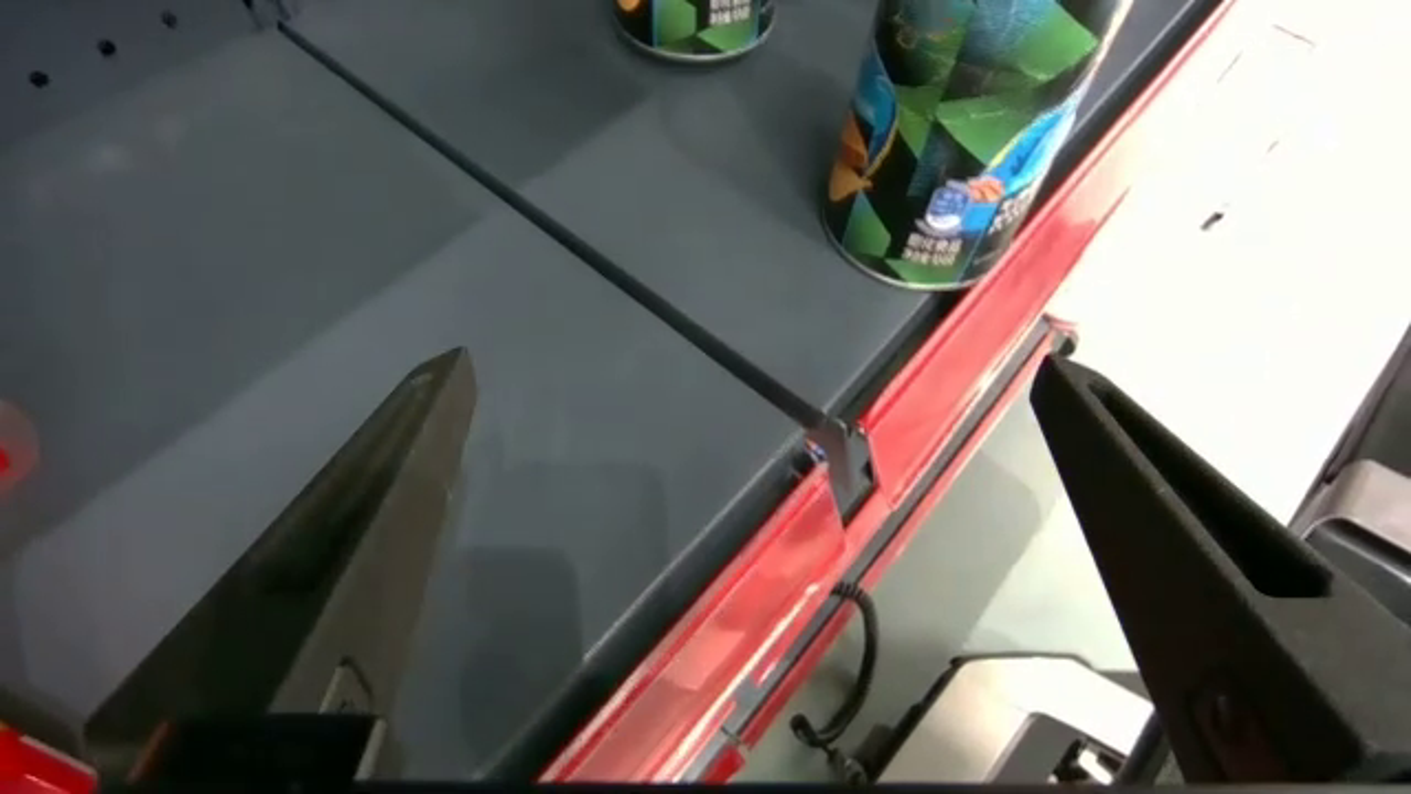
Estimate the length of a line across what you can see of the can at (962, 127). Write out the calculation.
Physical size ≈ 5.8 cm
Opposite edges: (855, 96), (1051, 154)
Size in the image = √((1051 − 855)² + (154 − 96)²) = 204 px
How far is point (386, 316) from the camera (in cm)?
23.2
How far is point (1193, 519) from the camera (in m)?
0.090
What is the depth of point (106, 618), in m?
0.184
